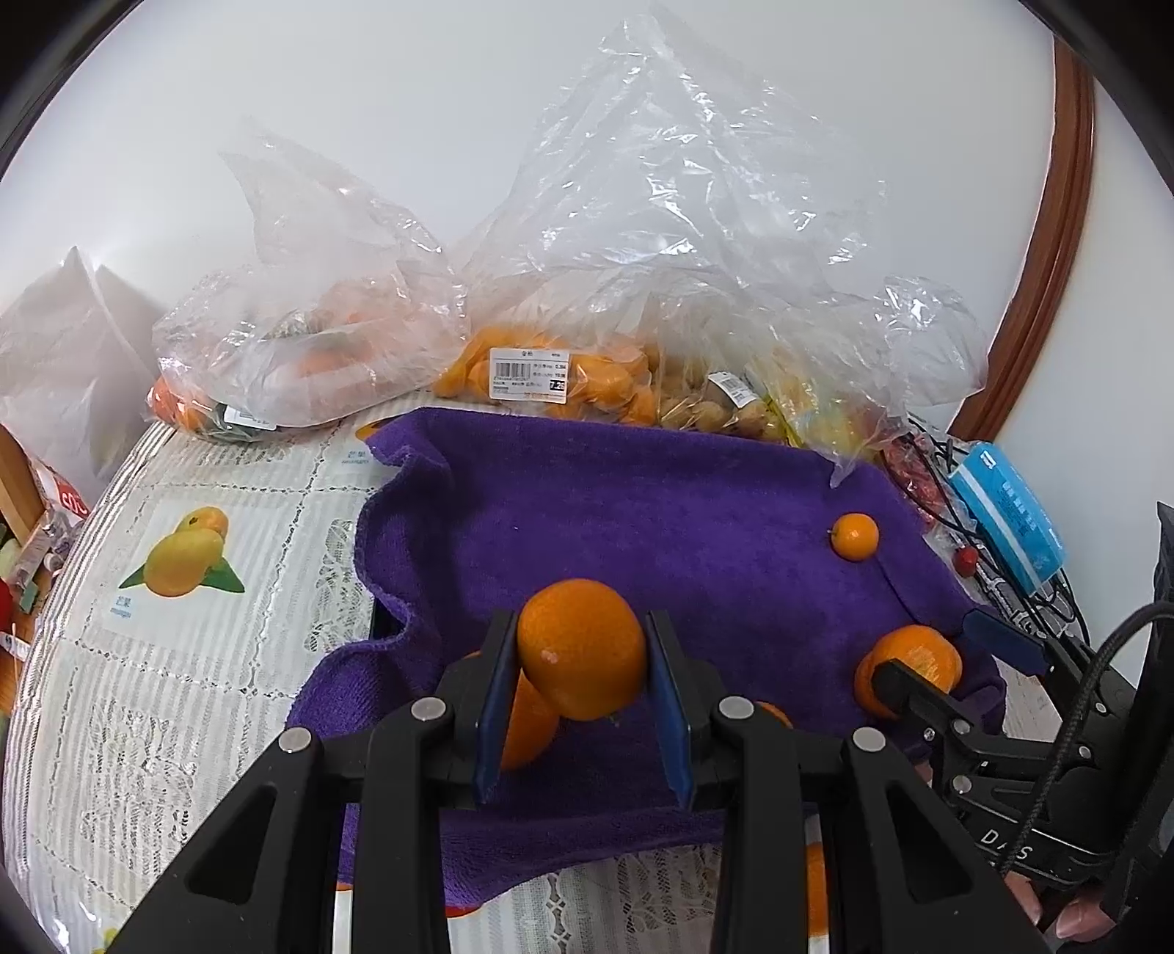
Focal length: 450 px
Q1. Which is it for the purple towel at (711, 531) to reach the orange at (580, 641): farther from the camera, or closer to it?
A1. closer

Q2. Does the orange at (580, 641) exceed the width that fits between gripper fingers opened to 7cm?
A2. no

